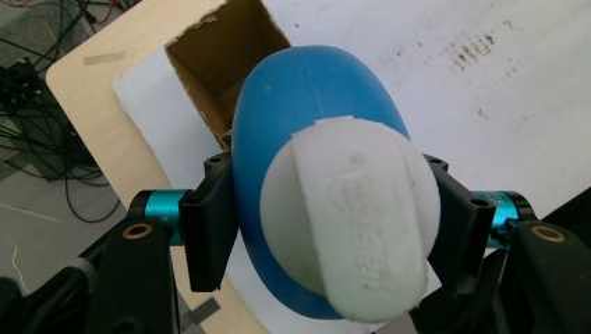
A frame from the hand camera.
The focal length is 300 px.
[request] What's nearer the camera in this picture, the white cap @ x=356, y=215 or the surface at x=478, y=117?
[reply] the white cap @ x=356, y=215
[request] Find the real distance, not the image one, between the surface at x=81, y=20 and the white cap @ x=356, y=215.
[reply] around 60.1 in
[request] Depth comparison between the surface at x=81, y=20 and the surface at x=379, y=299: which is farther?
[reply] the surface at x=81, y=20
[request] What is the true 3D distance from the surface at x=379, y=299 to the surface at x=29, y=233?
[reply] around 60.3 in
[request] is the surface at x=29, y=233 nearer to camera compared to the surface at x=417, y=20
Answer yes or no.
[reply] no
